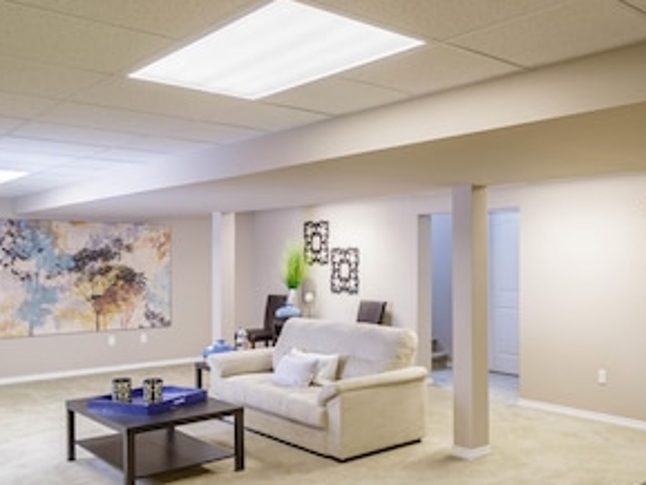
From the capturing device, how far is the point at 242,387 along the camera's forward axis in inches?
239

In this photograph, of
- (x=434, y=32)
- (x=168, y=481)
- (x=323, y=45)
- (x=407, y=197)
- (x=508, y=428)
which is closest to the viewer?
(x=434, y=32)

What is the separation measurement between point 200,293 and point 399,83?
25.7 feet

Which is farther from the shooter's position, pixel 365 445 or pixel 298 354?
pixel 298 354

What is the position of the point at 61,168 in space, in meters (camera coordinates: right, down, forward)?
(-2.17, -0.62, 6.39)

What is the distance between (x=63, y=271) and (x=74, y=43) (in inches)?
285

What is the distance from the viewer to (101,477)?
16.4 feet

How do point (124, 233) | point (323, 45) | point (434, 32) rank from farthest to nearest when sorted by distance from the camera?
1. point (124, 233)
2. point (323, 45)
3. point (434, 32)

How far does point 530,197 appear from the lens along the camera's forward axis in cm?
648

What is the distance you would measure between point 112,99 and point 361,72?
4.57 ft

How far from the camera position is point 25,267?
9.31 meters

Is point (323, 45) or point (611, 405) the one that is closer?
point (323, 45)

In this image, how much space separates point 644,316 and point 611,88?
3.64m

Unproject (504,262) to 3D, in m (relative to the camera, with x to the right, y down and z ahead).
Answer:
(2.43, 0.27, 8.80)

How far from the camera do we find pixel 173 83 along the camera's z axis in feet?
11.1

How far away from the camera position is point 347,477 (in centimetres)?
461

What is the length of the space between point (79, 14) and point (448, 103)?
156 cm

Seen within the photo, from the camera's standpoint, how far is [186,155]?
18.2ft

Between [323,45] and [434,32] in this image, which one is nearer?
[434,32]

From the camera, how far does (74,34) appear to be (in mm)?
2683

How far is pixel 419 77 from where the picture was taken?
9.77 feet

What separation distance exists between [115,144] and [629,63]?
368cm

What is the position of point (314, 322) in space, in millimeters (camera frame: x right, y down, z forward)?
(-49, 769, 6575)
